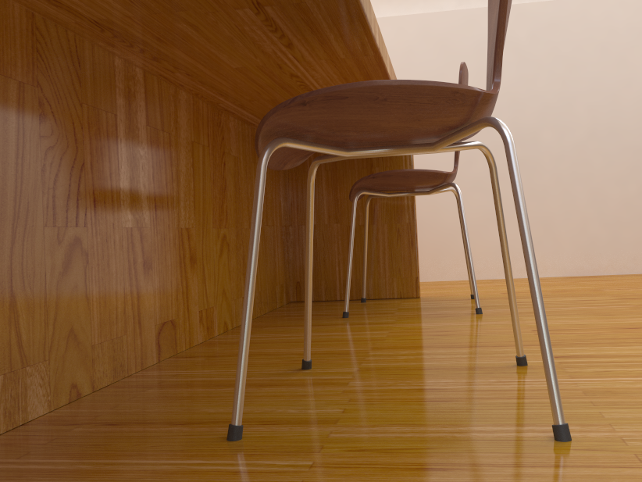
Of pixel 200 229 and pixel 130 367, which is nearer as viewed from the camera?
pixel 130 367

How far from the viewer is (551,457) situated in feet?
2.22

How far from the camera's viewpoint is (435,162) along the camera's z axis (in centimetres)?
309

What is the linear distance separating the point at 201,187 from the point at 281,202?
2.54ft

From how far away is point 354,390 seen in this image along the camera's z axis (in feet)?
3.32

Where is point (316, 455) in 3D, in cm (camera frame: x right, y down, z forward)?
(0, 22, 72)

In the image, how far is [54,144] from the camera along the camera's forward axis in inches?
39.7

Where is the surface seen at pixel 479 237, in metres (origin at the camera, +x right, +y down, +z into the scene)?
(0.70, -0.02, 3.06)

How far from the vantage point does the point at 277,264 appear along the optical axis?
89.6 inches

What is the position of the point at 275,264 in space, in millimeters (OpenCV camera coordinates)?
(-147, 75, 2244)

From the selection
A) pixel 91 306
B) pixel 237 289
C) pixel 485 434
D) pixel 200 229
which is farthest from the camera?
pixel 237 289

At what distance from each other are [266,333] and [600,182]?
1.92 m

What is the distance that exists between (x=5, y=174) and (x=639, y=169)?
270cm

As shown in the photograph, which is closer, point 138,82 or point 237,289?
point 138,82

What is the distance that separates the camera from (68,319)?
1029 mm

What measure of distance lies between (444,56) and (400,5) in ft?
1.43

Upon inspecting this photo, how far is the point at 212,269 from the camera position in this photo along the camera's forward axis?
1656 mm

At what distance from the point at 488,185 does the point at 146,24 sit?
2245 millimetres

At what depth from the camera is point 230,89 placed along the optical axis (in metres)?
1.52

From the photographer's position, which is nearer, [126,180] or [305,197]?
[126,180]

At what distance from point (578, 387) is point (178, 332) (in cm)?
81

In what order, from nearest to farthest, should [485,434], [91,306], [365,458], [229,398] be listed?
[365,458], [485,434], [229,398], [91,306]

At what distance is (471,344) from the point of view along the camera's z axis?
4.47 feet
